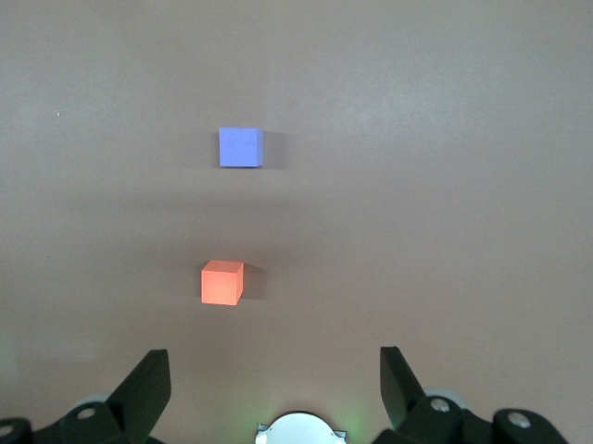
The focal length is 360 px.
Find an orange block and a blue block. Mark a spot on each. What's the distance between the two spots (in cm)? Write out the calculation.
Orange block: pixel (220, 275), depth ≈ 61.6 cm
Blue block: pixel (242, 143), depth ≈ 56.1 cm
Difference in the image plane ≈ 21.8 cm
Depth difference = 61.6 - 56.1 = 5.5 cm
Total distance = sqrt(difference in the image plane^2 + depth difference^2) = sqrt(21.8^2 + 5.5^2) = 22.5 cm
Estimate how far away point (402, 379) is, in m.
0.120
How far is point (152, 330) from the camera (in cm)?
71.1
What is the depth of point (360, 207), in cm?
62.8
